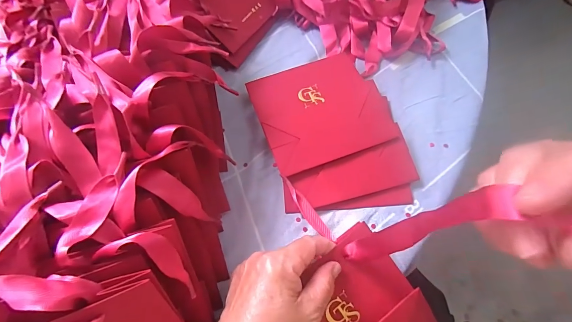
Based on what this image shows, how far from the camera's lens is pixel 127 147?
24.7 centimetres

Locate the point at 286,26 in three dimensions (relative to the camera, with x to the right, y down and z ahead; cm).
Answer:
(0.0, -20.3, 45.2)

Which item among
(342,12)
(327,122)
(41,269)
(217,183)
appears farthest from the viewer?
(342,12)

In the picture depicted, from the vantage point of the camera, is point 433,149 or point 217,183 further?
point 433,149

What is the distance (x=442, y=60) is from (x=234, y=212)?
346mm

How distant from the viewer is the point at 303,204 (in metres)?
0.31

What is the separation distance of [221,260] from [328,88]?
0.23 metres

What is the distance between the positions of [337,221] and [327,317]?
0.09 metres

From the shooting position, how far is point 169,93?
0.27 m

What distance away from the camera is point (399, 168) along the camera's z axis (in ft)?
1.08

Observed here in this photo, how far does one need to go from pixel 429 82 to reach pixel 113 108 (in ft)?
1.21

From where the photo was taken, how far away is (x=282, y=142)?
0.33 metres

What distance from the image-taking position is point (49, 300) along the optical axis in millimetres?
180

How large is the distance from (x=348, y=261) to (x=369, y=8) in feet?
1.09

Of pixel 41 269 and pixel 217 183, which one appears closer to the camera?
pixel 41 269

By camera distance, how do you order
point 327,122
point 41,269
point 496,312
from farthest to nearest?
point 496,312, point 327,122, point 41,269

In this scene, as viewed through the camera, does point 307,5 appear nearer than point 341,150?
No

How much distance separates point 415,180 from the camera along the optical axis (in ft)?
1.09

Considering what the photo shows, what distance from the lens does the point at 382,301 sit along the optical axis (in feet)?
0.91

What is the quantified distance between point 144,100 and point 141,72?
3.5 centimetres

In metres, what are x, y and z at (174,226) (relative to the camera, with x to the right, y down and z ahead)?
(-0.085, 0.050, 0.229)

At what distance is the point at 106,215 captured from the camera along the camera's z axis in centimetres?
22.3

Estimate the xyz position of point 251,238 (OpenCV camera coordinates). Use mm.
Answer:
(-37, 82, 316)
